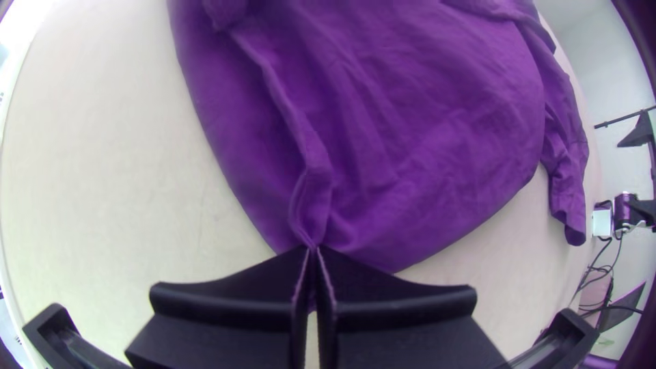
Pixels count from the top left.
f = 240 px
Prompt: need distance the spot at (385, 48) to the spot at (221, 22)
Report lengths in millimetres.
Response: Around 106 mm.

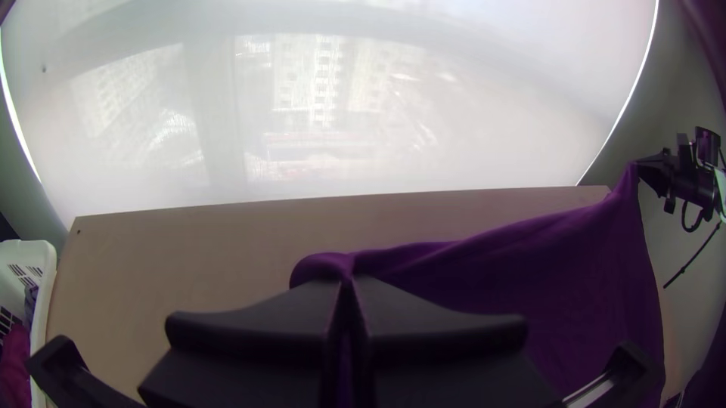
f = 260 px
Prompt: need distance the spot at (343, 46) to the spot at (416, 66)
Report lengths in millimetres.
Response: Around 138 mm.

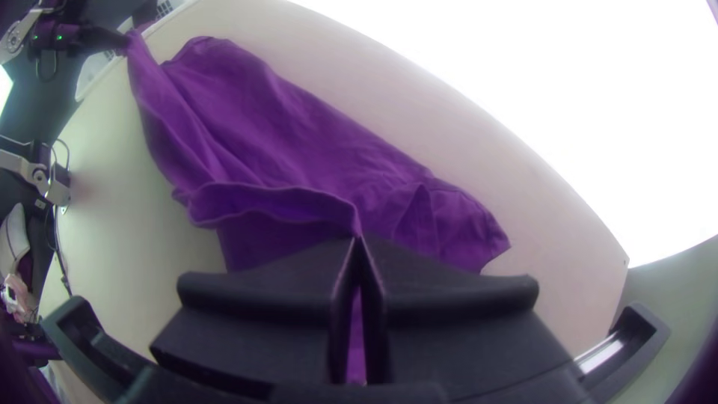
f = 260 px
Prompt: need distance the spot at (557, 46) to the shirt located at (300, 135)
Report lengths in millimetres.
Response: Around 497 mm.

